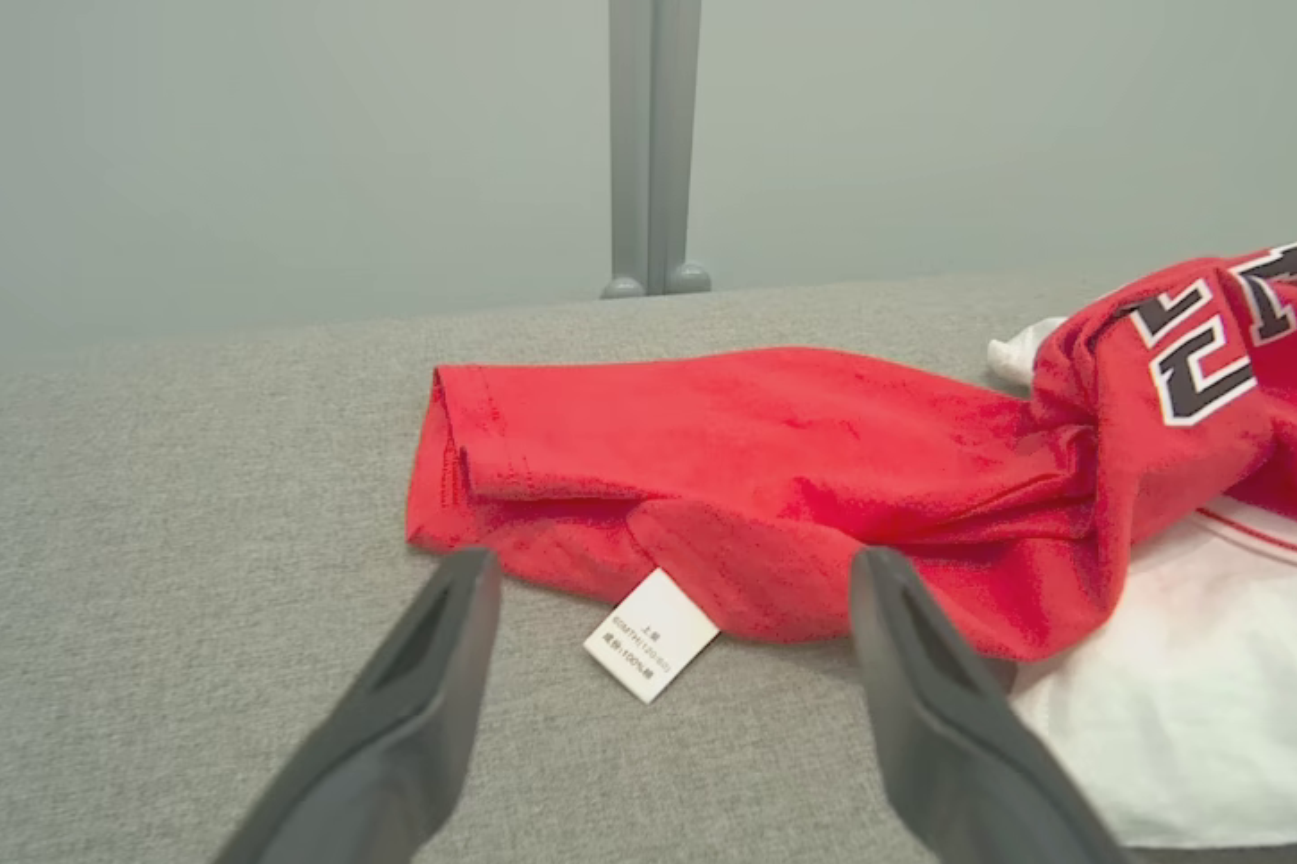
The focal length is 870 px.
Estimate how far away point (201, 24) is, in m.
0.583
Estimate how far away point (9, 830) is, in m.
0.208
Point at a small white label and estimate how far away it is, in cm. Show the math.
Position in the image: (652, 635)
Opposite edges: (614, 673), (687, 600)
Span in pixels = sqrt((687 - 614)^2 + (673 - 600)^2) = 103 px
Physical span ≈ 3.0 cm
Distance from the camera = focal length * physical span / span in pixels = 870 * 3.0 / 103 = 25.3 cm
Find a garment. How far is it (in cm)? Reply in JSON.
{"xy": [1263, 408], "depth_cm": 23.2}
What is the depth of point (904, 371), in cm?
33.5
